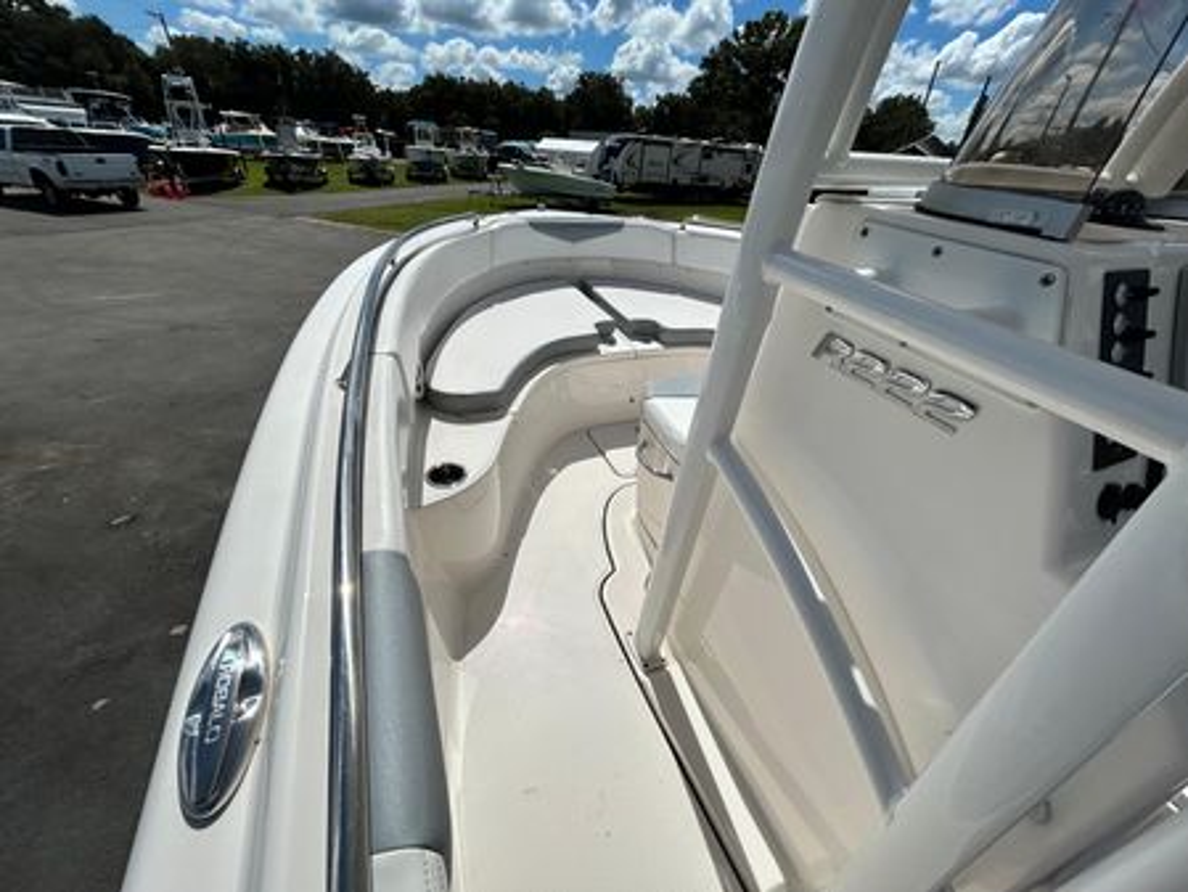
Along the viewing direction, how far away is the gray upholstery at 400,713? Roughly is fine.
It's roughly 109 cm from the lens.

Give the 3D distance separating the surface at 255,588 and the gray upholstery at 400,713. Roughly is fine.
Close to 34 cm.

I'd like the distance from the camera to the surface at 1154,652. Roughly is fine.
I'd say 95 cm.

Using depth, how far is the surface at 1154,652 from the surface at 871,559? Roughly is fine.
About 38 cm.

How far does the surface at 871,559 lie from the point of view of this shot? Roughly is fine.
Depth: 119 cm.

What's the distance from my viewpoint to the surface at 255,588? Roughly is fine.
About 120 cm from the camera.

